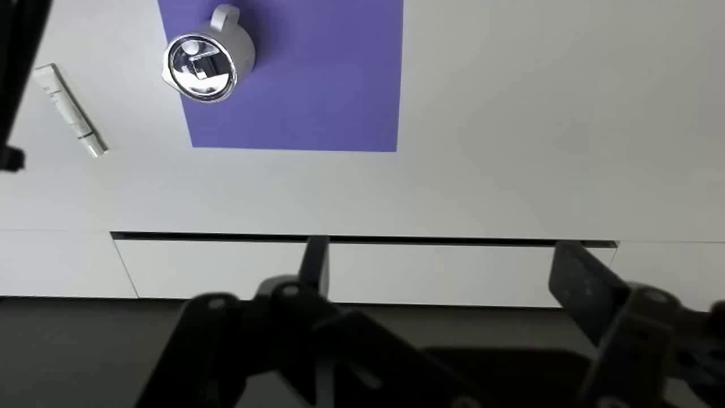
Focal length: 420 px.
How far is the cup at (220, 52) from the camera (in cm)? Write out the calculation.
True size ≈ 12.0 cm
Edges: (173, 88), (247, 33)
Apparent size = √((247 − 173)² + (88 − 33)²) = 92 px
Distance from the camera = focal length × true size ÷ apparent size = 420 × 12.0 ÷ 92 = 54.8 cm
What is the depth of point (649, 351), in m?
0.087
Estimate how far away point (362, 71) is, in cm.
59.5
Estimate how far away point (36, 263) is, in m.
0.830
